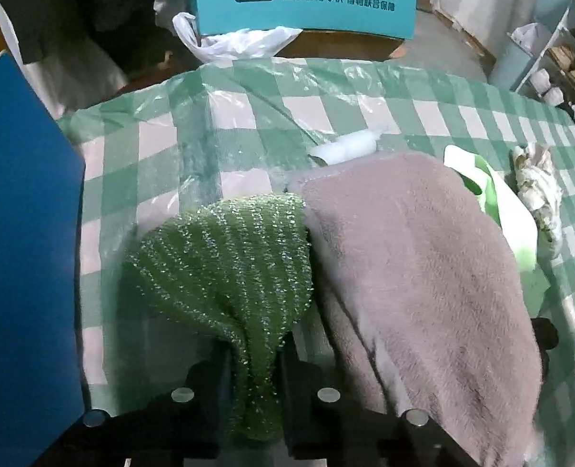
The additional distance from the camera to the spot at pixel (x=280, y=20), beyond the spot at pixel (x=411, y=372), is 22 cm.
The spot at pixel (x=118, y=223) appears at a camera distance of 16 cm.
The 3D distance between the spot at pixel (x=118, y=223) and the spot at pixel (x=280, y=20) comes to 34 cm.
